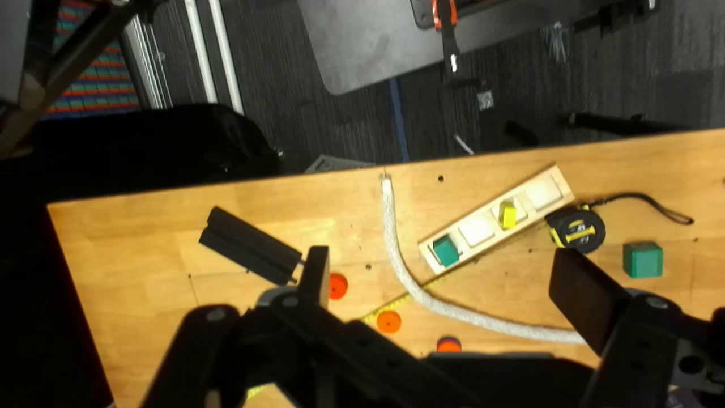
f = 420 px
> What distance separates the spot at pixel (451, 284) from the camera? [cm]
62 cm
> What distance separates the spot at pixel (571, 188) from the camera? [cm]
55 cm
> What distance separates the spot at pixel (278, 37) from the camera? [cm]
139 cm
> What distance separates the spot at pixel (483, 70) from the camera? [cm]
135 cm
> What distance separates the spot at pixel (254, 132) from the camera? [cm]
145 cm
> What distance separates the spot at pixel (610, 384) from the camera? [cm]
8 cm
